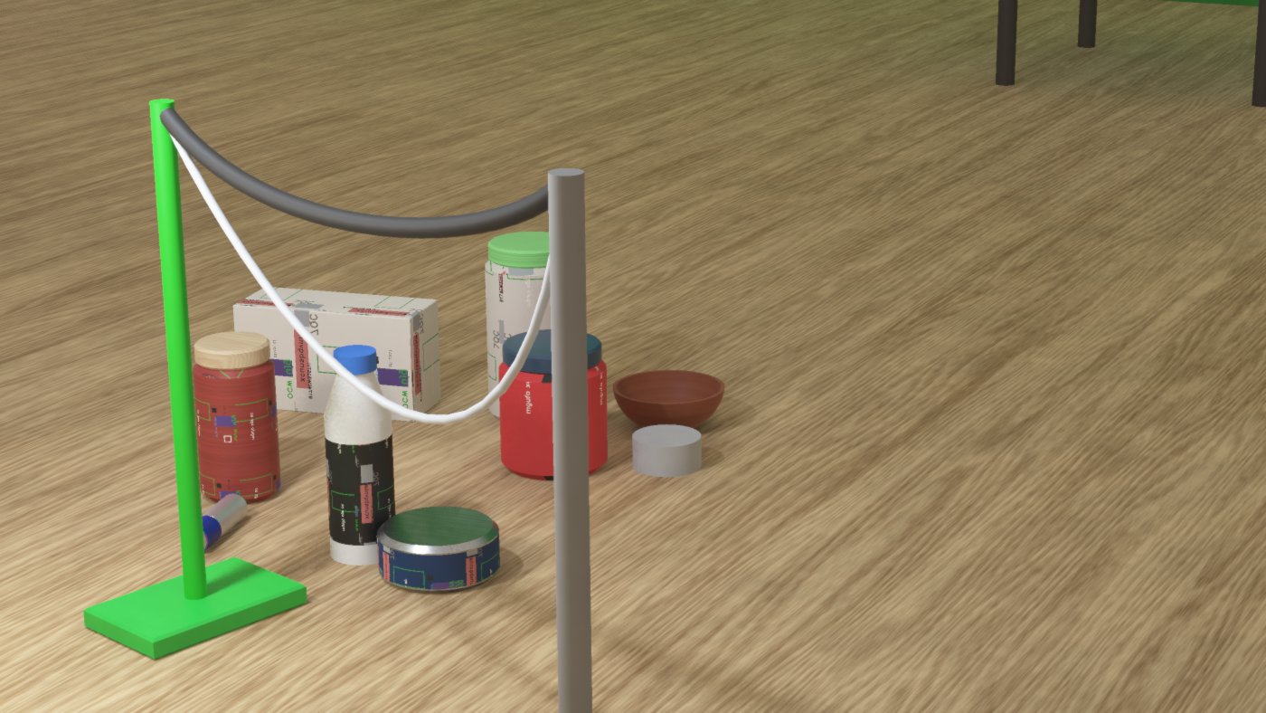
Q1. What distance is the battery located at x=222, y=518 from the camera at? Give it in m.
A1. Approx. 1.68 m.

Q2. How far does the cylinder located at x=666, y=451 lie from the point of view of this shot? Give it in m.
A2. Approx. 1.79 m.

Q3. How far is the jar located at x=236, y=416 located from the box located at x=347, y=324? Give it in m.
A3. Approx. 0.22 m.

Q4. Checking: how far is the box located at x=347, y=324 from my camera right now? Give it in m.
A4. Approx. 1.93 m.

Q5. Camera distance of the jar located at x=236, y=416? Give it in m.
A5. Approx. 1.72 m.

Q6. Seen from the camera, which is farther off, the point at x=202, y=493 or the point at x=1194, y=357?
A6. The point at x=1194, y=357.

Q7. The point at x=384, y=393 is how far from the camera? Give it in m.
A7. Approx. 1.93 m.

